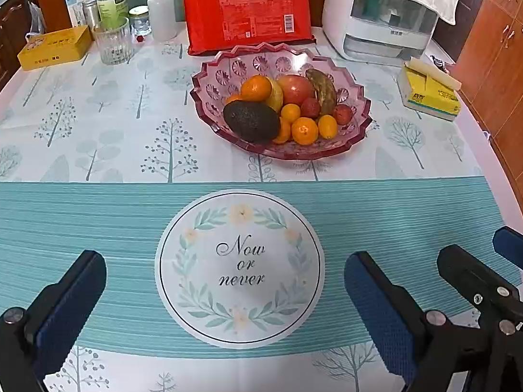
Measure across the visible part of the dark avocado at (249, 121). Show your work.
Physical span ≈ 7.4 cm
Edge pixels: (224, 119), (279, 124)
Span in the image = √((279 − 224)² + (124 − 119)²) = 55 px
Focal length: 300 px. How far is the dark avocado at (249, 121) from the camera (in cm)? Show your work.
Depth = focal length × physical span ÷ span in the image = 300 × 7.4 ÷ 55 = 40.4 cm
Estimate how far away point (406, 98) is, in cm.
50.1
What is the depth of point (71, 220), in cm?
36.5
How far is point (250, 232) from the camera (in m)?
0.361
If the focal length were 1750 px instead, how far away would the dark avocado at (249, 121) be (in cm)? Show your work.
Depth = focal length × physical span ÷ span in the image = 1750 × 7.4 ÷ 55 = 235.5 cm
